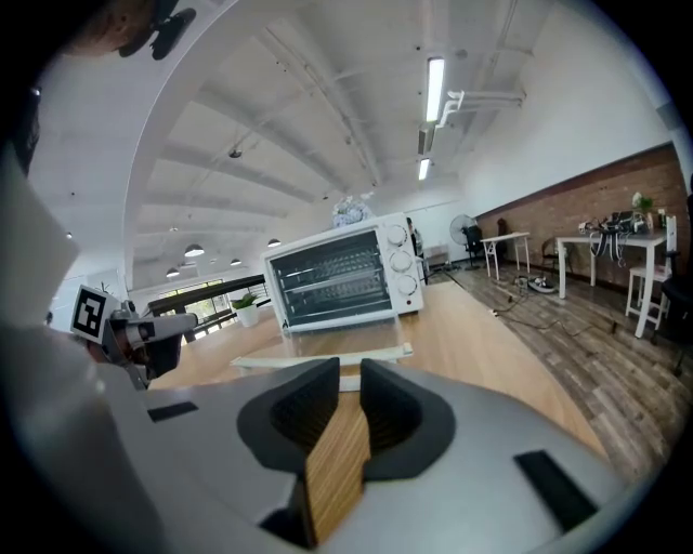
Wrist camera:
- pixel of the oven: column 341, row 272
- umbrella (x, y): umbrella not visible
- pixel column 406, row 177 depth (millimetres): 5052
